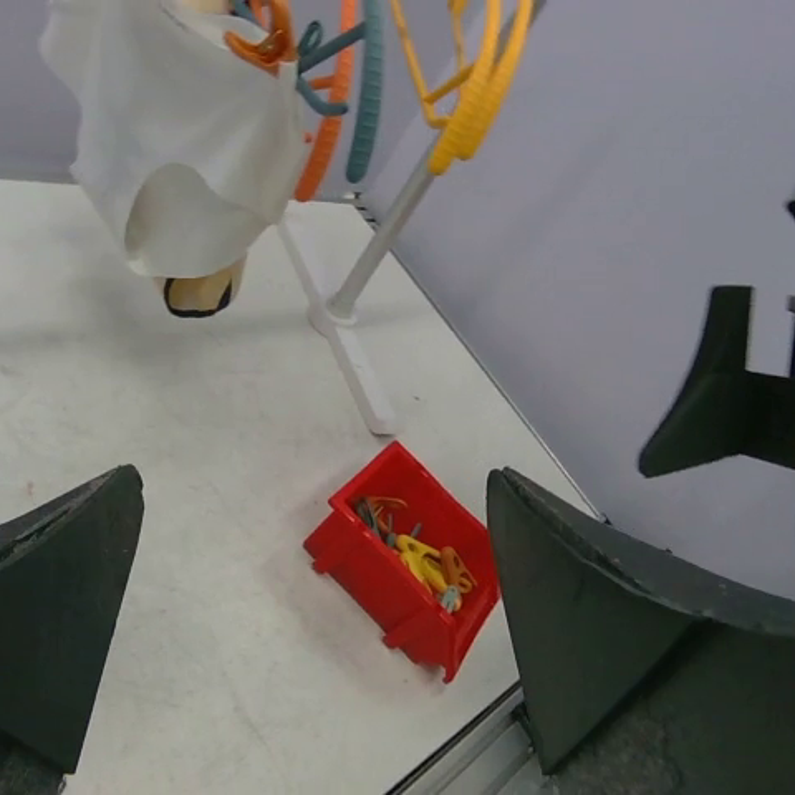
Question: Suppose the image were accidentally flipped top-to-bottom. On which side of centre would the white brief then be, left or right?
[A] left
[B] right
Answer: [A]

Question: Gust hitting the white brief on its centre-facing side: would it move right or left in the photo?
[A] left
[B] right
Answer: [A]

